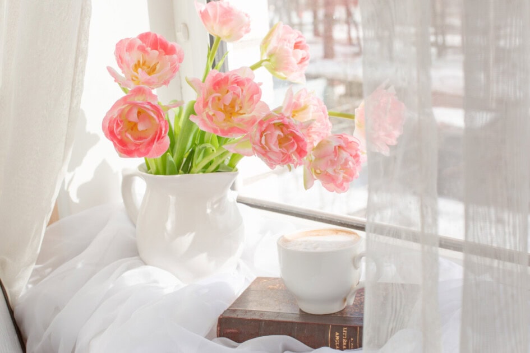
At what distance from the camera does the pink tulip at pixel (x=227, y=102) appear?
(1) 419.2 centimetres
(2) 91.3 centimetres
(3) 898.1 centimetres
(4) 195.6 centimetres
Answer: 2
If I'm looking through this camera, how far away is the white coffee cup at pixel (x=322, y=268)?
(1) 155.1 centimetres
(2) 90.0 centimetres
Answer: 2
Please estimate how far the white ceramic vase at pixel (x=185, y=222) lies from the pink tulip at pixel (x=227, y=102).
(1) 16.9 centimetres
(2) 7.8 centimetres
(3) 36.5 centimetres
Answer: 1
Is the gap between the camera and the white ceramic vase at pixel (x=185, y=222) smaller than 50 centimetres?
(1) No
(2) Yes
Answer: 1
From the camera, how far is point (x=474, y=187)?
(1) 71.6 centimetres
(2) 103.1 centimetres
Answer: 1
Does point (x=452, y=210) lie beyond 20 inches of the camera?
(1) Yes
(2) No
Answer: 1
